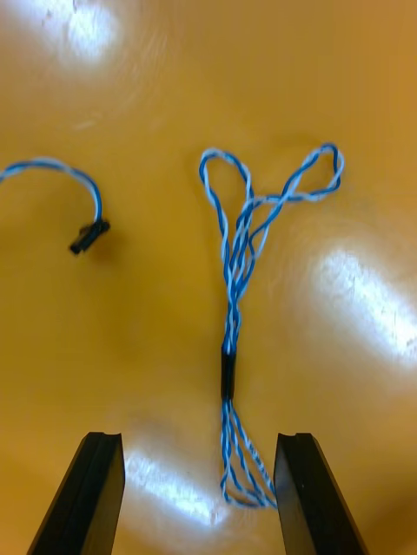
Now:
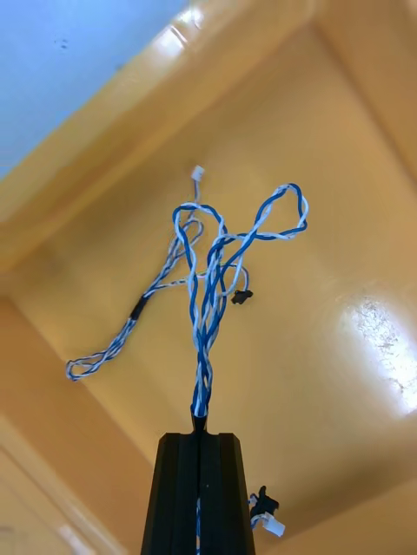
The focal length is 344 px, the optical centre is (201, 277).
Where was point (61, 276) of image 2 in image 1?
out of view
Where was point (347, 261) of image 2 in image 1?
[299, 114]
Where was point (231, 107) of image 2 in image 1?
out of view
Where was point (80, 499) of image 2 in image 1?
out of view
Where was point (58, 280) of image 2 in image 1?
out of view
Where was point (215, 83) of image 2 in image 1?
out of view
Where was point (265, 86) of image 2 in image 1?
out of view
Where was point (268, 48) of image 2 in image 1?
out of view
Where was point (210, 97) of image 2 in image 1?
out of view
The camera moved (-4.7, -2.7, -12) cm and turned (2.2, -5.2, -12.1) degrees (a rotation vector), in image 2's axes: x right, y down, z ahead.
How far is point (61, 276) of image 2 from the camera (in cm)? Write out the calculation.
In image 1: out of view, so can't triangulate
Depth by eye ≈ 24.2 cm
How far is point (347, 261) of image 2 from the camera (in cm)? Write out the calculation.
In image 1: (299, 114)
Lens distortion: small
With the camera's turn undone = (299, 114) rotated by (-2.2, 5.2, 12.1) degrees = (363, 152)
Parallax in y = 152 - 261 = -109 px
Pixels from centre = 152 - 277 = -125 px
Depth = (focal length × move down - pixels from centre × move ahead) / parallax = (344 × (-2.7) - (-125) × (-12)) / (-109) = (-928.8 - 1500) / (-109) = -2428.8 / (-109) = 22.3 cm
